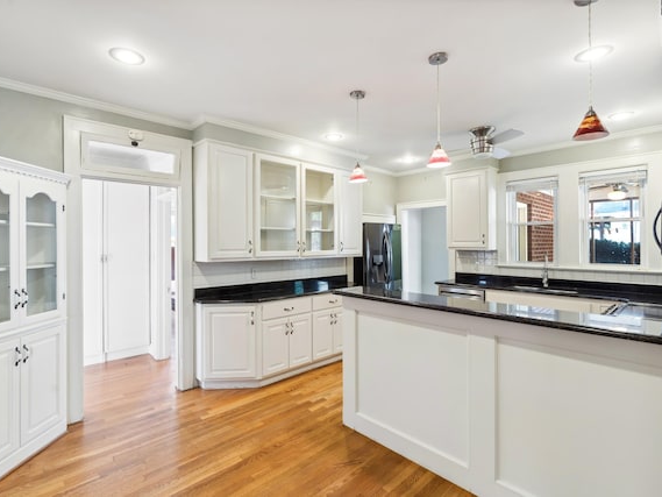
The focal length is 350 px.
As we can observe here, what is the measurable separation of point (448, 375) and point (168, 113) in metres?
3.22

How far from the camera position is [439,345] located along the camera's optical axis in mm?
2194

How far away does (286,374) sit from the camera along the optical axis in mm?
3861

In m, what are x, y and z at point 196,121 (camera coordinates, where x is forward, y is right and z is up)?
(3.41, -1.34, 1.26)

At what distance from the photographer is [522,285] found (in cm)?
453

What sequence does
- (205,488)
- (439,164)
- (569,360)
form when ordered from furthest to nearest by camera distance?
1. (439,164)
2. (205,488)
3. (569,360)

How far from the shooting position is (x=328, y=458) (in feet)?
7.86

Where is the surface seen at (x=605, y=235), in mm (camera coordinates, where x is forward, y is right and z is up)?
(4192, 3179, 149)

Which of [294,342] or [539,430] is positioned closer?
[539,430]

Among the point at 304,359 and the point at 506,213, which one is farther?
the point at 506,213

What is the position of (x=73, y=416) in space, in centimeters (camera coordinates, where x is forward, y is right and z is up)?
(279, -211, -138)

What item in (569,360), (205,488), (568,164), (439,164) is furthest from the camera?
(568,164)

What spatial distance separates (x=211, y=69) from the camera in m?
2.44

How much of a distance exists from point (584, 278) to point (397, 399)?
3.10 m

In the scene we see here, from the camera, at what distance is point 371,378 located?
261 cm

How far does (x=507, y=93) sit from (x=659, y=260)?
8.32 feet

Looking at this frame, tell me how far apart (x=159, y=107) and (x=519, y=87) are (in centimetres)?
303

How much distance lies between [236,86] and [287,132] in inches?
46.2

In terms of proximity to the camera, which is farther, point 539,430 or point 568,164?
point 568,164

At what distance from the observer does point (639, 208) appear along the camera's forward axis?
3987 millimetres

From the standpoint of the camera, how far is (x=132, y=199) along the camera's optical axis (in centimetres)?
439

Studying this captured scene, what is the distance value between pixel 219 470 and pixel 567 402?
204 centimetres

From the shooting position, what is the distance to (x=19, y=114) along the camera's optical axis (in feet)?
8.37
